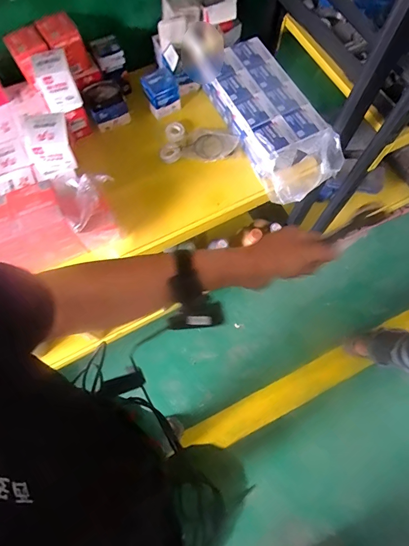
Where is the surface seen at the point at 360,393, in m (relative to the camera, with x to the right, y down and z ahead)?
(0.602, 0.465, 1.371)

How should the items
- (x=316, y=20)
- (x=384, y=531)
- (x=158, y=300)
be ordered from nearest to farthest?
(x=158, y=300), (x=316, y=20), (x=384, y=531)

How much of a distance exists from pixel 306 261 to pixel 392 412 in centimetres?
122.4

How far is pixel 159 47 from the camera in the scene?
33.22 inches

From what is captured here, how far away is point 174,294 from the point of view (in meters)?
0.42

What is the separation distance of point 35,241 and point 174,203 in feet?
1.07

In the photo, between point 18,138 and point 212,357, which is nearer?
point 18,138

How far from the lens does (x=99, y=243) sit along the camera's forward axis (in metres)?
0.72

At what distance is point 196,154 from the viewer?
0.86 metres

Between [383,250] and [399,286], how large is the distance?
0.17 meters

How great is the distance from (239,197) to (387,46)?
14.90 inches

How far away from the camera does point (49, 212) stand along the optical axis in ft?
2.08

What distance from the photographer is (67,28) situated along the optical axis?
2.506ft

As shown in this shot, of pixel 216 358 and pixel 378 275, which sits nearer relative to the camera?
pixel 216 358

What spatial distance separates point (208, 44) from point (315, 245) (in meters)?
0.69

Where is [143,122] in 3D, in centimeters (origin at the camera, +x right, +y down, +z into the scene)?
(-15.6, -38.3, 89.9)

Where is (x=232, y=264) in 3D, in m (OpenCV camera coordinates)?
(0.032, -0.010, 0.408)

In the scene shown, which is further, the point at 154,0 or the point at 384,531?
the point at 384,531

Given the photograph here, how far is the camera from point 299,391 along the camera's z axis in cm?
138.3

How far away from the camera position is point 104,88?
840 mm

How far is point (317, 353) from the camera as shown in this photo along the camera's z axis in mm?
1520

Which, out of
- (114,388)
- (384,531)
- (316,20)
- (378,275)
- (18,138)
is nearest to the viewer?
(114,388)

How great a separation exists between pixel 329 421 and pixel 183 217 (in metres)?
1.02
